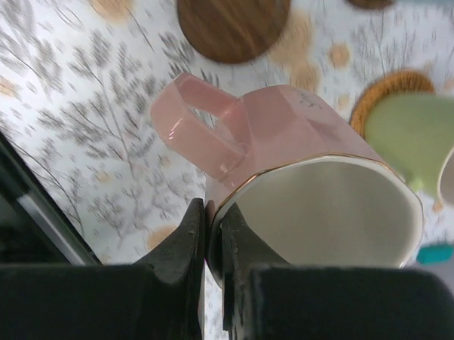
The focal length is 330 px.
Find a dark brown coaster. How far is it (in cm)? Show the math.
Pixel: (232, 8)
Endpoints: (179, 21), (286, 21)
Apparent size = 286 - 179 = 107 px
Physical size ≈ 8.6 cm
Depth = focal length * physical size / apparent size = 330 * 8.6 / 107 = 26.5 cm
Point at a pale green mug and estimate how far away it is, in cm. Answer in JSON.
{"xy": [452, 143], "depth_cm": 22.9}
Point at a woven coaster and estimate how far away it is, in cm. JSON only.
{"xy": [403, 81], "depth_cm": 31.9}
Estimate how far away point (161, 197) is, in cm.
30.3
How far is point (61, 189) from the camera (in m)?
0.273
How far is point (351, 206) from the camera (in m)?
0.152
